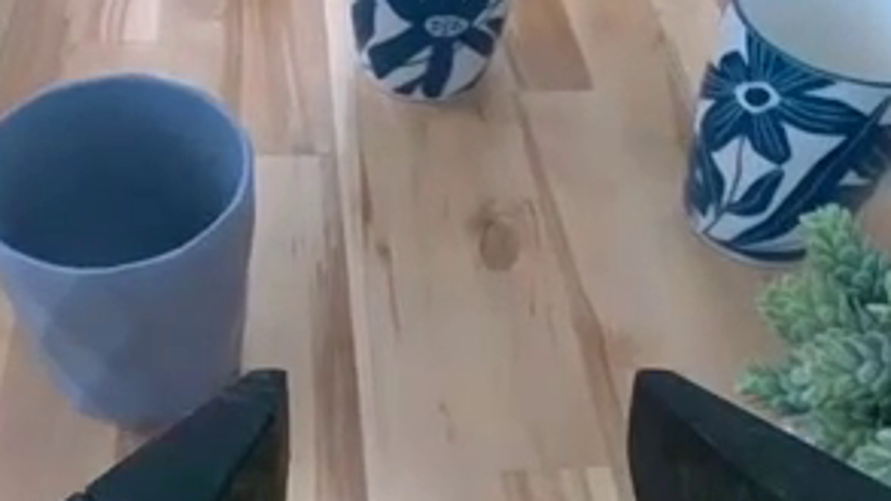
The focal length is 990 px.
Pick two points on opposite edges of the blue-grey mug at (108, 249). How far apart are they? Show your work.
Physical span ≈ 8.7 cm
Edge pixels: (16, 312), (250, 153)
Span in the image = √((250 - 16)² + (312 - 153)²) = 283 px
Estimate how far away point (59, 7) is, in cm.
52.3
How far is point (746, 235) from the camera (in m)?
0.41
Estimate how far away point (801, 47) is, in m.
0.39
